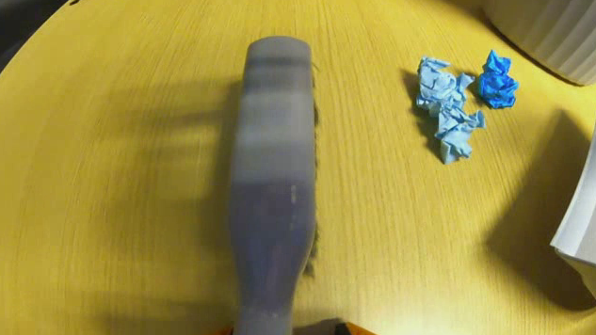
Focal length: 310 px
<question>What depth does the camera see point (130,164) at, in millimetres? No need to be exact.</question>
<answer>Roughly 173 millimeters from the viewpoint.</answer>
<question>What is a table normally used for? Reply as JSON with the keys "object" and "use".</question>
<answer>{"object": "table", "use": "holding things on a flat surface, such as for working or eating"}</answer>
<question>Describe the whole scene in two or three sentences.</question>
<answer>A blurry, elongated grey object stands out in the middle of the view, above a yellowish wood-grain surface. To its right are some crumpled blue pieces that look like paper, in lighter and darker shades. Parts of two whitish objects show at the right edge, and bits of orange and black show at the bottom edge.</answer>
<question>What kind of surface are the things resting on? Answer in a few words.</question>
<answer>A yellowish wood-grain tabletop</answer>
